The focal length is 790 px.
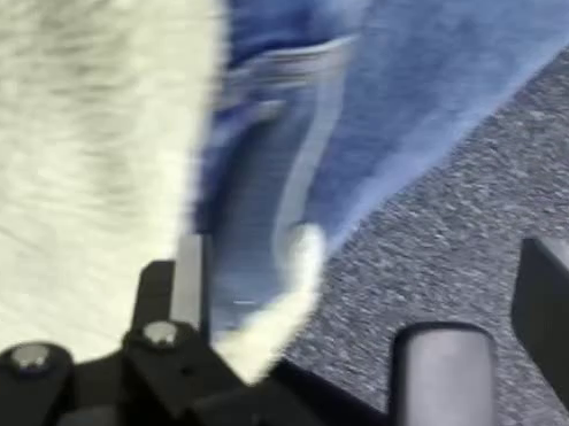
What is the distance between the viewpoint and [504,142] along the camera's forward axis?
4.913 feet

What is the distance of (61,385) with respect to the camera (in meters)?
0.108

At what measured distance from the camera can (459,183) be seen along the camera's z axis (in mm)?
1455

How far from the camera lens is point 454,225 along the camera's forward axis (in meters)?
1.444

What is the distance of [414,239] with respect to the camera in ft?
4.635

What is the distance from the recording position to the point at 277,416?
97mm

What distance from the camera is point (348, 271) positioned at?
1363 mm
